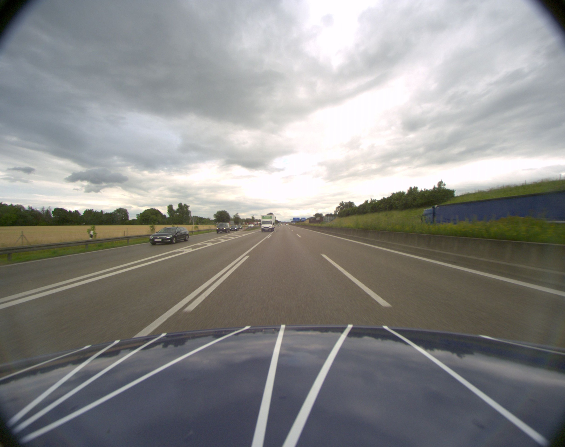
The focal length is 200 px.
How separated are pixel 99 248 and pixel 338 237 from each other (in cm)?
2113

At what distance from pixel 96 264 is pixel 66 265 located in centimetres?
118

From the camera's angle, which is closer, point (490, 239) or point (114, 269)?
point (490, 239)

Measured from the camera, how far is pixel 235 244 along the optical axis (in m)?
15.9

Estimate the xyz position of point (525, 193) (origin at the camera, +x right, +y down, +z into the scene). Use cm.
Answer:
(4200, -556, 3439)

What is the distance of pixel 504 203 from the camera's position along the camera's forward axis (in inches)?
692

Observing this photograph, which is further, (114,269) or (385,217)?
(385,217)

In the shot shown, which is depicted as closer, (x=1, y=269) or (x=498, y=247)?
(x=498, y=247)

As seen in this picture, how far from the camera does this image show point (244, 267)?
7737 millimetres

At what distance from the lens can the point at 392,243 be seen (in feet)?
36.7

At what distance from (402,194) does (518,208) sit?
59613 millimetres

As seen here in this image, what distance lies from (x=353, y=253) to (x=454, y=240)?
4.15 metres

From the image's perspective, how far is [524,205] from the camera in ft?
53.1

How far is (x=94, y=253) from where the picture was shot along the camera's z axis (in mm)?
12683

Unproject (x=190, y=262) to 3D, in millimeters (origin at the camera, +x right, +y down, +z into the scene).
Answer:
(-4178, 1645, 8926)

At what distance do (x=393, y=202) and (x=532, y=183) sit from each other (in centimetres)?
3751

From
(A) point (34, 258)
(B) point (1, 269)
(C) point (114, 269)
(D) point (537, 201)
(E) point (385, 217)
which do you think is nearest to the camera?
(C) point (114, 269)

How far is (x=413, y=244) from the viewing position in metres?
9.39

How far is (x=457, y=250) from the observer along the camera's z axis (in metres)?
7.03

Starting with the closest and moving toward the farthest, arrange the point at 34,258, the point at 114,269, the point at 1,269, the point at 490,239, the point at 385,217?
the point at 490,239
the point at 114,269
the point at 1,269
the point at 34,258
the point at 385,217

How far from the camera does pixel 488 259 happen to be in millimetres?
5915

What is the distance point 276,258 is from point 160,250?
8.98 metres

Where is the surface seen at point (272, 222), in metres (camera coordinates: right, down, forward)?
(-2.20, -0.57, 38.89)
